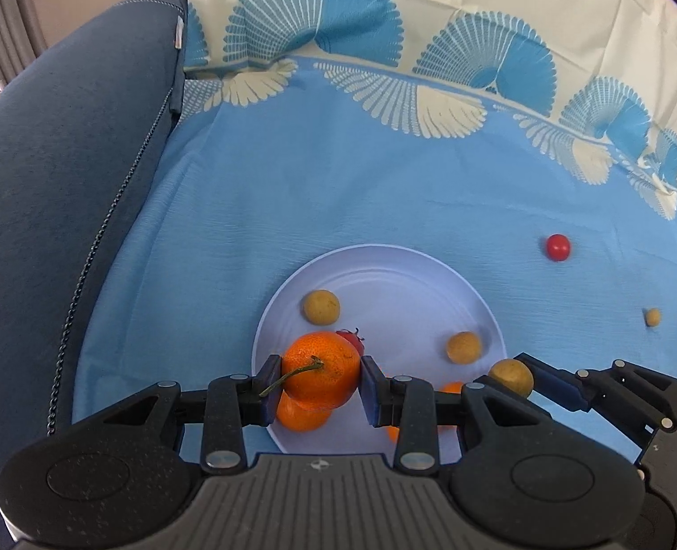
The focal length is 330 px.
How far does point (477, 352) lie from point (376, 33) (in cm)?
43.3

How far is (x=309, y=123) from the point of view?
1.192ft

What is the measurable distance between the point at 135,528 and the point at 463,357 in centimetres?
24.7

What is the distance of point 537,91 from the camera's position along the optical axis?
0.434 meters

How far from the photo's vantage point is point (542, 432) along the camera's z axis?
6.2 centimetres

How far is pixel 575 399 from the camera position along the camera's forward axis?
0.133 metres

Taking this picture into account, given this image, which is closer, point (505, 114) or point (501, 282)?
point (501, 282)

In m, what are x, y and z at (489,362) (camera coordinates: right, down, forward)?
(0.124, 0.071, 0.244)

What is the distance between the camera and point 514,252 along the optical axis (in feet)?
1.046

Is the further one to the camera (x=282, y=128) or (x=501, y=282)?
(x=282, y=128)

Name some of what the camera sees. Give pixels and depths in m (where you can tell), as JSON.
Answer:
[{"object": "small tan fruit", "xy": [653, 316]}, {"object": "stemmed mandarin", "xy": [320, 368], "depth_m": 0.126}, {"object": "blue sofa", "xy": [65, 163], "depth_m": 0.183}, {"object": "red cherry tomato", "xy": [558, 246], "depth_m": 0.312}]

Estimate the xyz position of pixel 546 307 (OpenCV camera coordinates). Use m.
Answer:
(0.214, 0.032, 0.292)

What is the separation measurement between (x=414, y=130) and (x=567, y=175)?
253mm

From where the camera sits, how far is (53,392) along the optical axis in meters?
0.161

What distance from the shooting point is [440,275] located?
0.887ft

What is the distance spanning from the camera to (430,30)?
0.369 metres

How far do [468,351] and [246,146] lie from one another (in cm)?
30.1
